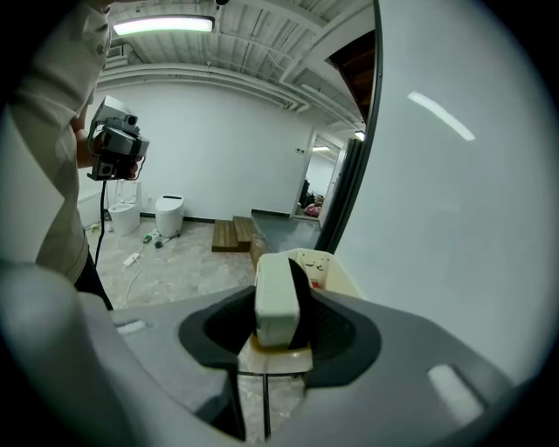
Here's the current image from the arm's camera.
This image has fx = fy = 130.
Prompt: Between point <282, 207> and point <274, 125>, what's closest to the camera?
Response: Point <274, 125>.

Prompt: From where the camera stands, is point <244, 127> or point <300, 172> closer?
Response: Point <244, 127>.

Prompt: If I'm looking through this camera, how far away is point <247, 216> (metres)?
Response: 2.67 metres.

